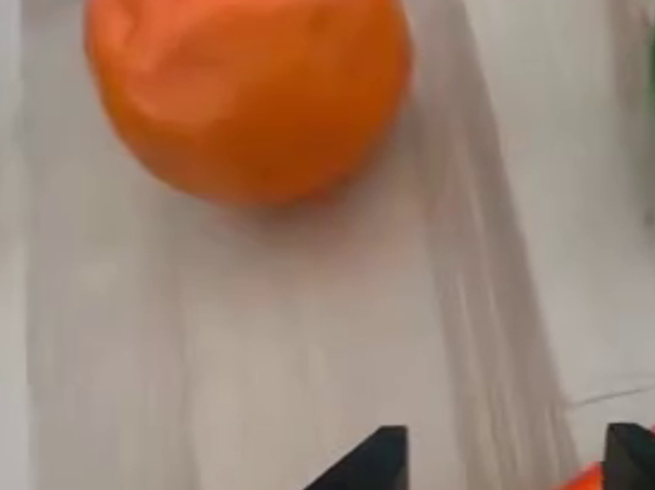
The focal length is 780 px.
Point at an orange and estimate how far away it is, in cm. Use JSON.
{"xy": [249, 44], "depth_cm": 15.8}
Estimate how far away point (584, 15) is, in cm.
21.3
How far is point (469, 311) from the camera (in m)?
0.195
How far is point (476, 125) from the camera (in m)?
0.209
